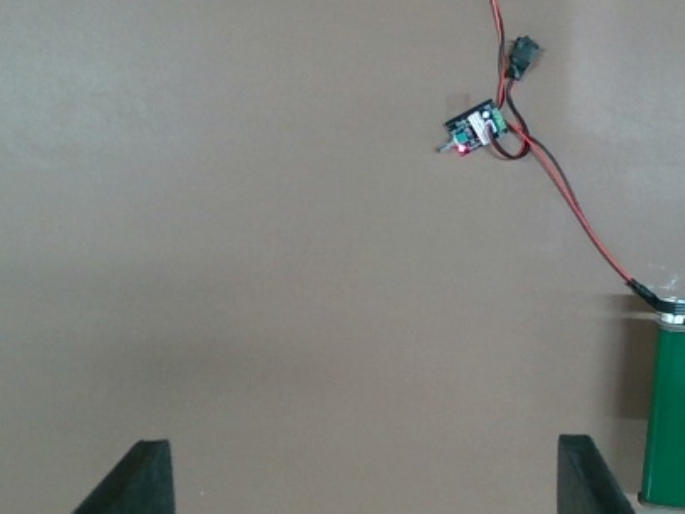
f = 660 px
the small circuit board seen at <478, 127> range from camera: 0.584 meters
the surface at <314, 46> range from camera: 0.601 meters
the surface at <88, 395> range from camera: 0.660 meters
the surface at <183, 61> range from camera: 0.616 meters
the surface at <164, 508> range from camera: 0.155 meters
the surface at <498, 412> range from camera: 0.621 meters
